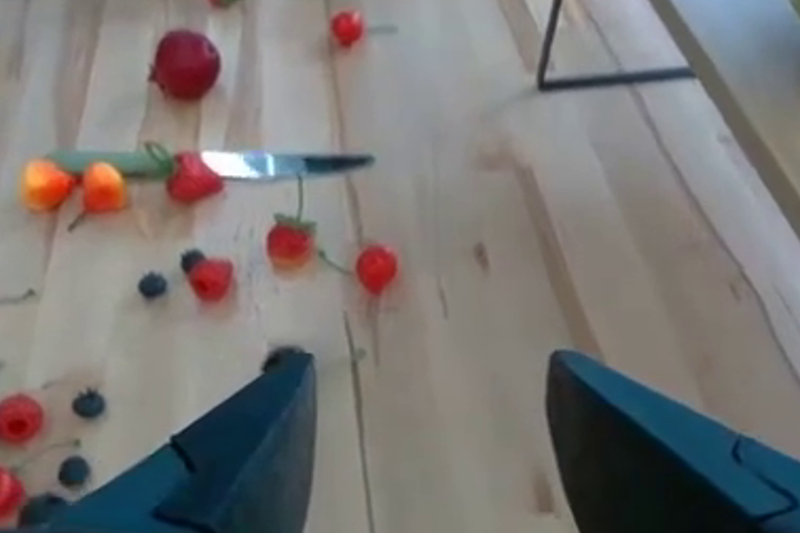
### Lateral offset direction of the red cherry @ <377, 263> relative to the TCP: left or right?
Left

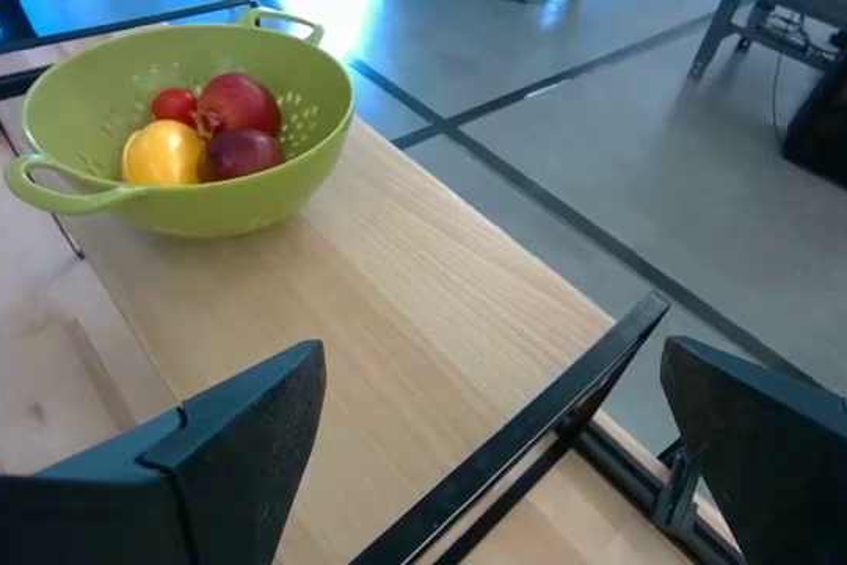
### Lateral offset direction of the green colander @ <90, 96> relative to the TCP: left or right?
Left

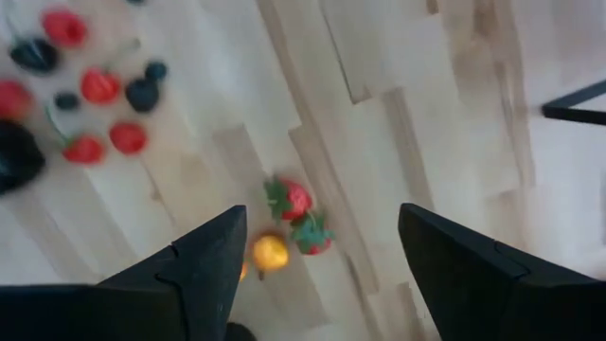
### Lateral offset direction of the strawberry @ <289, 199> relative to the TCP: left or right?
Left

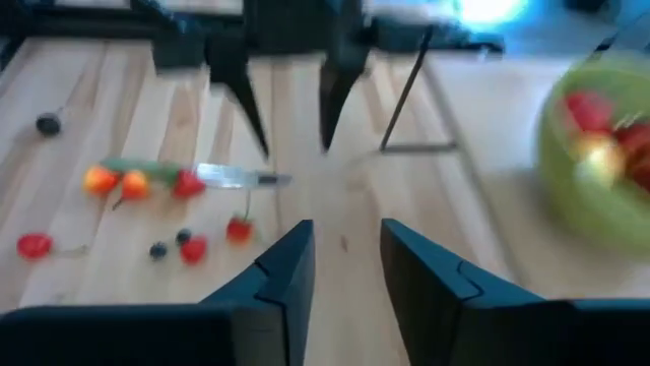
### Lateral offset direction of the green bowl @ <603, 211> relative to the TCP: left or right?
Right

